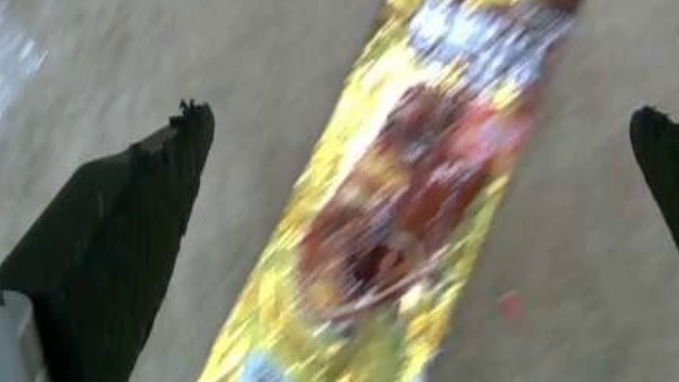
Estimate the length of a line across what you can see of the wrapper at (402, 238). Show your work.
True span: about 7.5 cm
Edge pixels: (294, 184), (470, 272)
Apparent span = sqrt((470 - 294)^2 + (272 - 184)^2) = 197 px
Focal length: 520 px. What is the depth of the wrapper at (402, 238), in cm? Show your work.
Distance from the camera = focal length * true span / apparent span = 520 * 7.5 / 197 = 19.8 cm
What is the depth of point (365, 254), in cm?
20.0
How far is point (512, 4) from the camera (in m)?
0.218
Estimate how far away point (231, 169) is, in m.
0.221
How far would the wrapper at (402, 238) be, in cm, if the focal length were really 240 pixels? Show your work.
Distance from the camera = focal length * true span / apparent span = 240 * 7.5 / 197 = 9.1 cm
